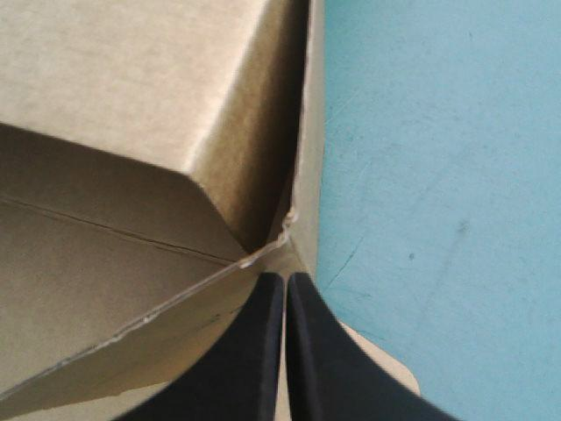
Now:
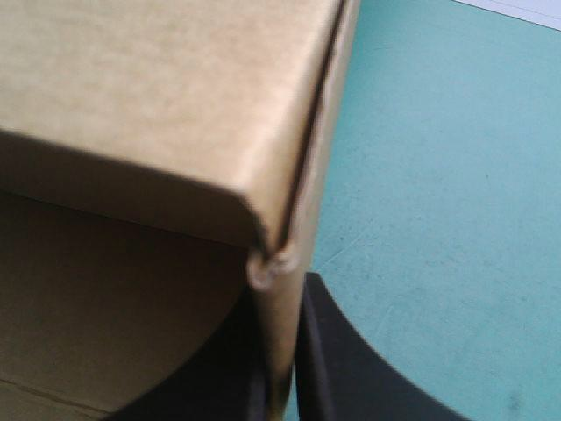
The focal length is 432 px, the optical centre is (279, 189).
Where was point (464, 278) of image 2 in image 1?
[434, 135]
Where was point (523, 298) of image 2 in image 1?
[484, 149]
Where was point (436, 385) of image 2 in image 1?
[400, 220]
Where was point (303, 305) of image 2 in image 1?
on the gripper
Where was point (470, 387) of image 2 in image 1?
[427, 220]
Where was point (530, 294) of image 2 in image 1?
[492, 145]
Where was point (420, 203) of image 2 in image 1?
[403, 70]
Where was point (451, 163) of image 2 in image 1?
[438, 27]
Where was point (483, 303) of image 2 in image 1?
[448, 155]
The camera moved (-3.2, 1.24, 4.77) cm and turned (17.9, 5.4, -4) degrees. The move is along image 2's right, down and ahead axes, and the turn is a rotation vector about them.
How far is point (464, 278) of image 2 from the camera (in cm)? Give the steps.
Match in image 1: (434, 135)
Lens distortion: small
Without the rotation = (434, 135) rotated by (-17.9, -5.4, 4) degrees = (390, 280)
Shift in x = 390 - 464 = -74 px
Pixels from centre = 390 - 279 = 111 px
Depth = (focal length × move right - pixels from centre × move ahead) / shift = (432 × (-3.2) - 111 × 4.77) / (-74) = (-1382.4 - 529.47) / (-74) = -1911.87 / (-74) = 25.8 cm
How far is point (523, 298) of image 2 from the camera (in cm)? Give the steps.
Match in image 1: (484, 149)
Lens distortion: small
Without the rotation = (484, 149) rotated by (-17.9, -5.4, 4) degrees = (438, 298)
Shift in x = 438 - 523 = -85 px
Pixels from centre = 438 - 279 = 159 px
Depth = (focal length × move right - pixels from centre × move ahead) / shift = (432 × (-3.2) - 159 × 4.77) / (-85) = (-1382.4 - 758.43) / (-85) = -2140.83 / (-85) = 25.2 cm
